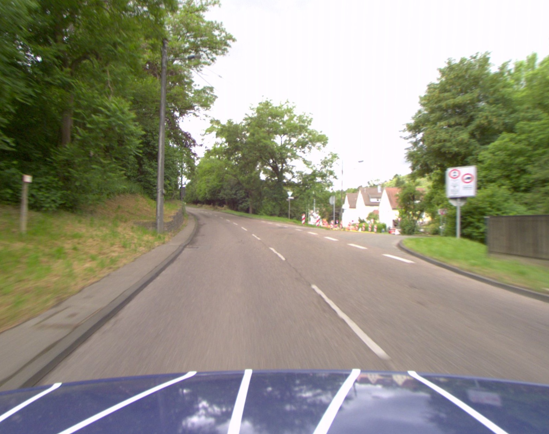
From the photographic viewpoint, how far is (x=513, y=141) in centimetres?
2198

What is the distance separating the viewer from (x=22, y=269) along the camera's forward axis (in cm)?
627

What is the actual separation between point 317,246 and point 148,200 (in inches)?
526

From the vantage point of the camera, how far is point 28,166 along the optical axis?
1235cm

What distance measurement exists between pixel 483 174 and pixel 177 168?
22.9 metres

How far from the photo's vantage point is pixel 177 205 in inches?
1016

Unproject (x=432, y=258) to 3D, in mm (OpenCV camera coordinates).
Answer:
(4592, 1216, 9890)

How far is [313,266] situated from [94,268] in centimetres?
565

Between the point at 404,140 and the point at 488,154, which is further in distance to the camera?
the point at 404,140

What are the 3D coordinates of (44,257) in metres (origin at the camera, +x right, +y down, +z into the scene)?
(-6.08, 1.06, 7.90)

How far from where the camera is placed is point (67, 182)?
13262 mm

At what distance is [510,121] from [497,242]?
20.1 meters

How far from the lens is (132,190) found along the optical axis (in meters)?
20.7

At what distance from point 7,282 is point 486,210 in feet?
74.7

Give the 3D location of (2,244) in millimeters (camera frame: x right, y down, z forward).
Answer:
(-6987, 693, 7595)

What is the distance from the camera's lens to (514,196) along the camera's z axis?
22249 millimetres

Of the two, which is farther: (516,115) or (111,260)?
(516,115)

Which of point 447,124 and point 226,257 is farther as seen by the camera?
point 447,124

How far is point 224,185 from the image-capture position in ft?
227

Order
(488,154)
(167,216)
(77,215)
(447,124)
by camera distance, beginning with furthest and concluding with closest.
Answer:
1. (447,124)
2. (488,154)
3. (167,216)
4. (77,215)

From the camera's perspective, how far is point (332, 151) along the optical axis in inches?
1614

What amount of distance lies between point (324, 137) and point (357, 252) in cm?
3251

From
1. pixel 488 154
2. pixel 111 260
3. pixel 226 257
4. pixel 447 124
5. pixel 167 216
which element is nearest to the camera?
pixel 111 260
